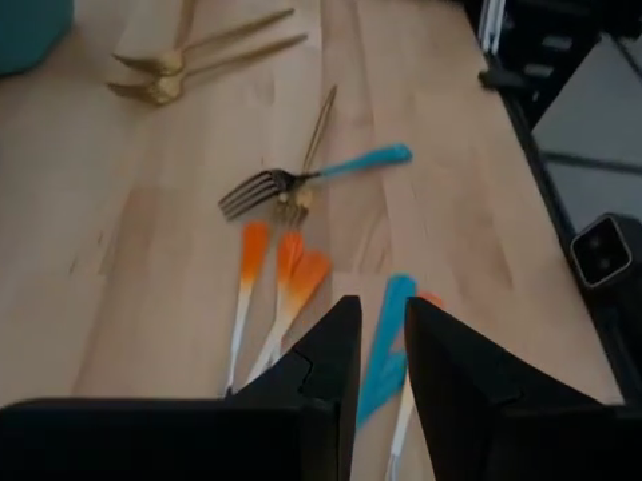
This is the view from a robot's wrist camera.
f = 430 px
Looking at this photo, what's the depth of the orange handles near (288, 255)? Reply in plain English.
Around 293 millimetres.

Does the camera see the surface at (189, 262) from a shorter distance than the surface at (436, 365)?
no

what is distance between the orange handles near (288, 255) and the blue handle near (385, 350)
Reply in plain English.
The distance is about 89 millimetres.

The blue handle near (385, 350) or the surface at (623, 75), farther from camera? Reply in plain English.
The surface at (623, 75), by depth.

At what distance from the camera does the surface at (626, 285) appear? Reply in plain English.
It's about 291 millimetres away.

Work out how far the surface at (567, 167) is from the surface at (436, 365). Reply in plain English.
Approximately 1668 millimetres.

How far back from the lens is the surface at (434, 378)? Reply in plain English.
The camera is 79 millimetres from the surface at (434, 378).

